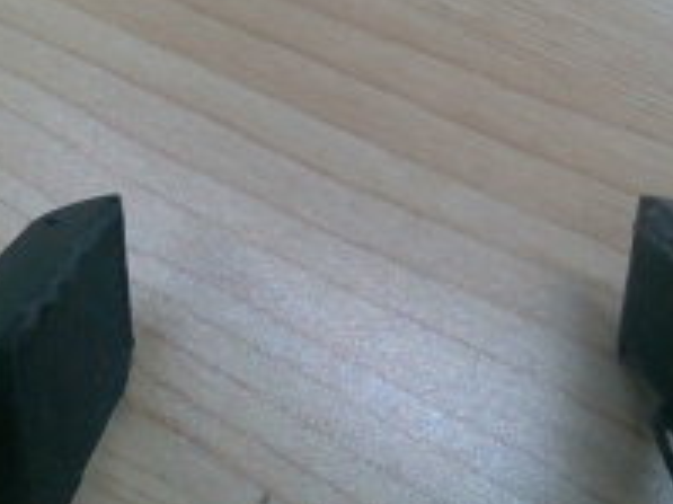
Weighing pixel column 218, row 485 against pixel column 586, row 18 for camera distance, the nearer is pixel column 218, row 485.
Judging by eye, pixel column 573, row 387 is 108 millimetres from the camera.
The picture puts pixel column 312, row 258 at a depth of 115 millimetres.
